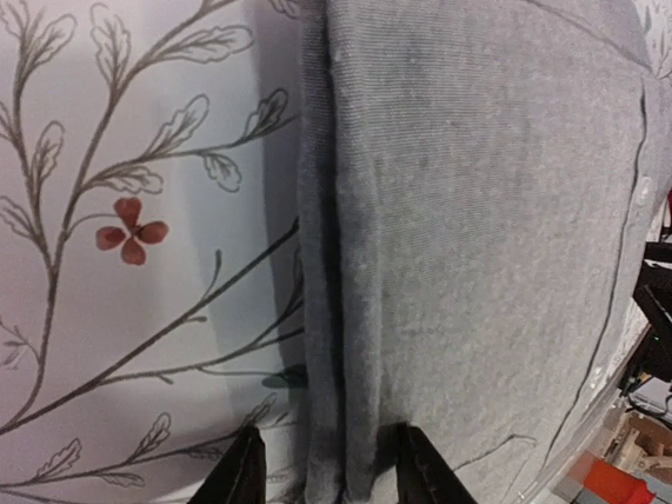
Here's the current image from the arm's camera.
### What's the distance to the point at (441,479) from the camera position?
6.8cm.

### The point at (319,124): less than 10cm from camera? Return a boolean.
True

### Could you estimate how far the point at (434,218) is from the camera?
8.5cm.

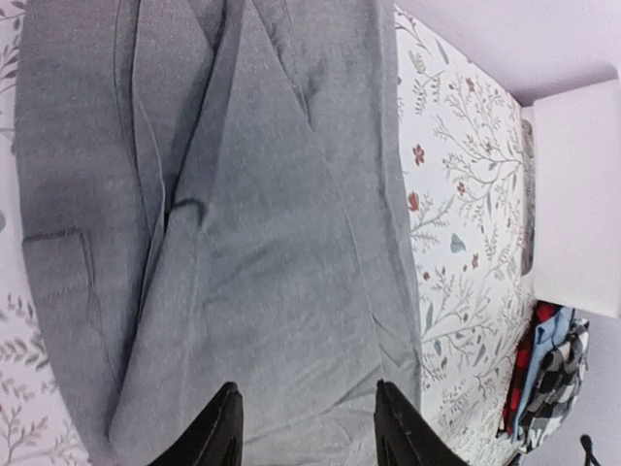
### What's the distance to the point at (122,84) from the camera position?
13.2cm.

### The point at (127,222): less than 6cm from camera? Return a boolean.
False

### Could you estimate how far the point at (209,204) is from the camera?
16.3cm.

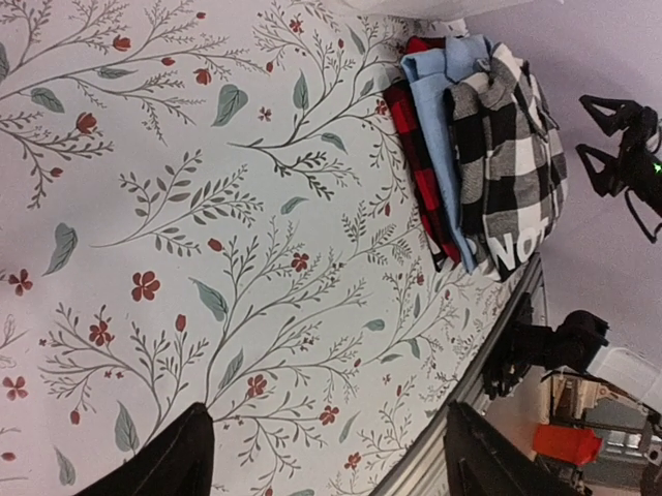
### What's the distance to the point at (378,163) from the camera position?
29.4cm.

### The point at (529,54): less than 22cm from camera? Return a boolean.
False

### Could you estimate how far the point at (94,261) is from the camera?
15.3cm.

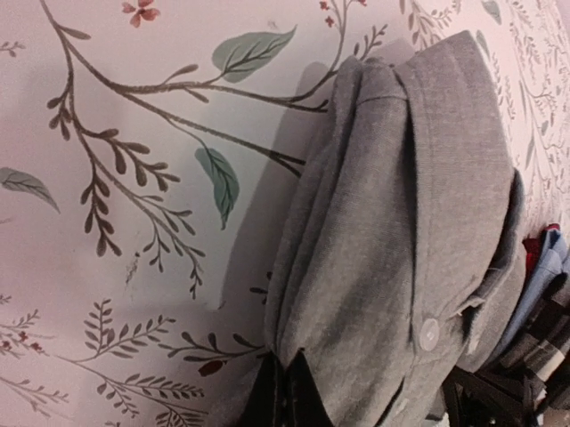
### What's the distance to the point at (53,80) from the camera position?
6.6cm.

### The point at (378,372): less than 6.6cm from camera? Return a boolean.
False

### Could you estimate how far the point at (109,64) is from the camera?
7.3cm.

